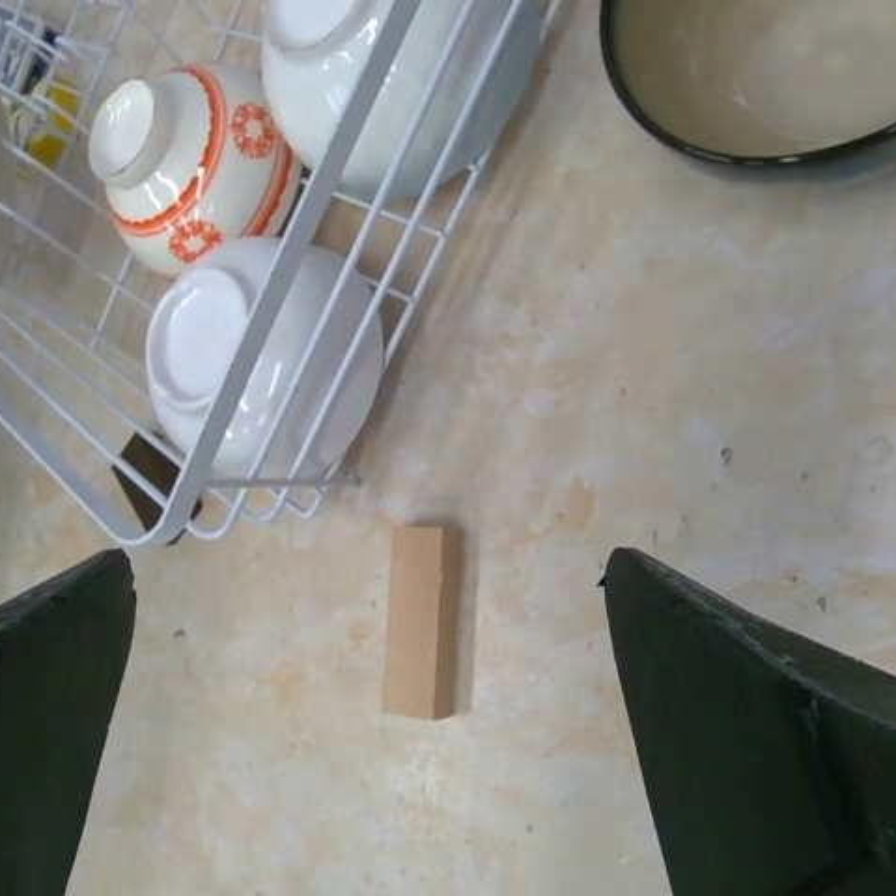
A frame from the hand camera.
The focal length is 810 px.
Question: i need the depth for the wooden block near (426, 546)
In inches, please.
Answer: Depth: 12.8 inches.

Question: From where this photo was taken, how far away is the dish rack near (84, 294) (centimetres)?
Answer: 51.3 centimetres or so.

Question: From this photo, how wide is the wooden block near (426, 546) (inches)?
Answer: About 1.1 inches, judging by the image.

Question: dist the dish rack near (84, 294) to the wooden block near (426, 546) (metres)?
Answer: Around 0.314 metres.

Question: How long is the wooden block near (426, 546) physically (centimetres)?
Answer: About 7.4 centimetres.

